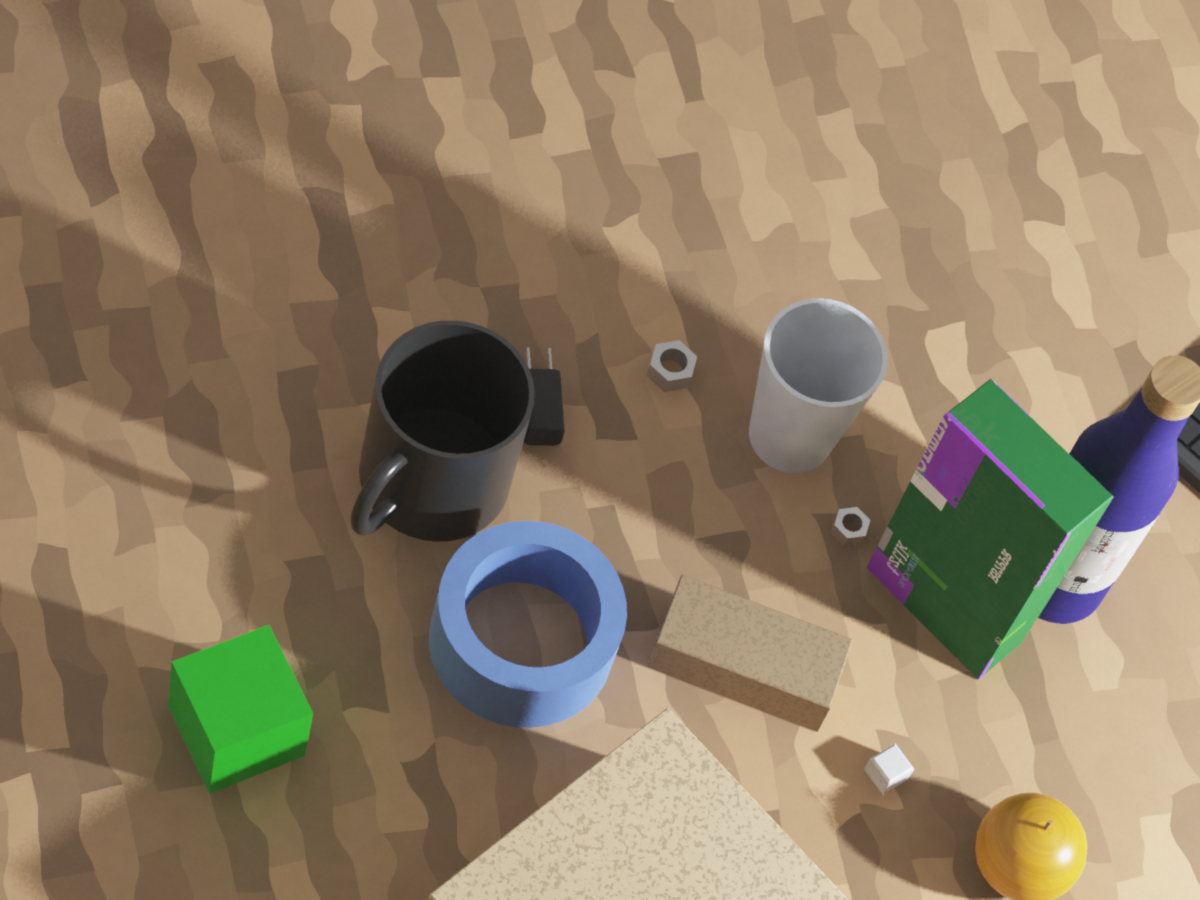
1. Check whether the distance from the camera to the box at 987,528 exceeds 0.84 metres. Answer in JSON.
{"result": true}
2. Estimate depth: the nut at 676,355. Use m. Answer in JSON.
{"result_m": 1.89}
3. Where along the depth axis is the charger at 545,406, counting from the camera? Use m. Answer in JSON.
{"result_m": 1.84}
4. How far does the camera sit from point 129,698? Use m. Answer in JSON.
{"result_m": 1.73}
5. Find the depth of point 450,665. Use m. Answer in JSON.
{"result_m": 1.74}
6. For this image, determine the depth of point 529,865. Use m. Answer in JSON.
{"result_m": 1.63}
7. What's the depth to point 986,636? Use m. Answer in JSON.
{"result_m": 1.78}
